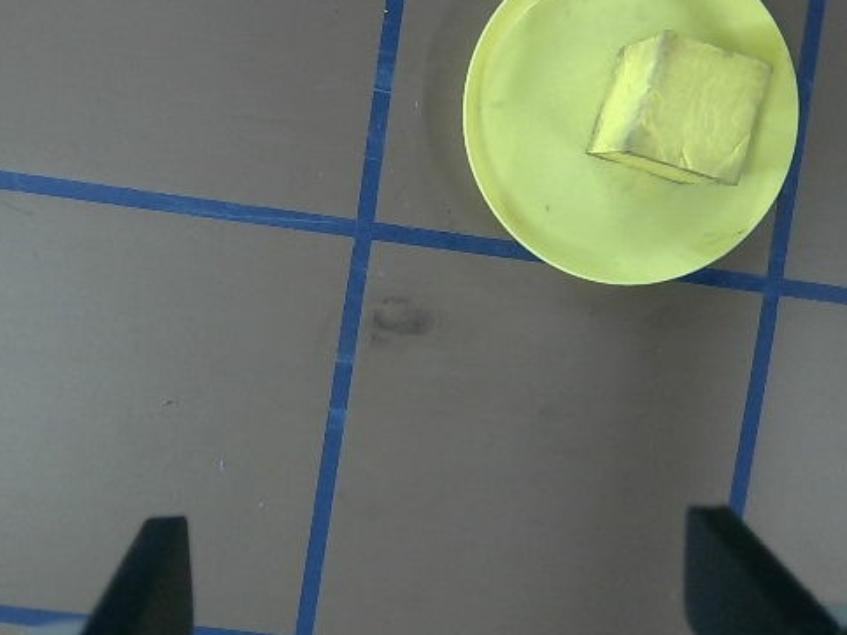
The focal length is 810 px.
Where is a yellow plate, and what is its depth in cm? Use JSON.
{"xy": [609, 223], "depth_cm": 45.3}
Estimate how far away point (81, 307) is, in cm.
44.3
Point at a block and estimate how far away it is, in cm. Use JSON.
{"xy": [676, 121], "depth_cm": 39.4}
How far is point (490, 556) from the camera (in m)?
0.464
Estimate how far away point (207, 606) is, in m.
0.455
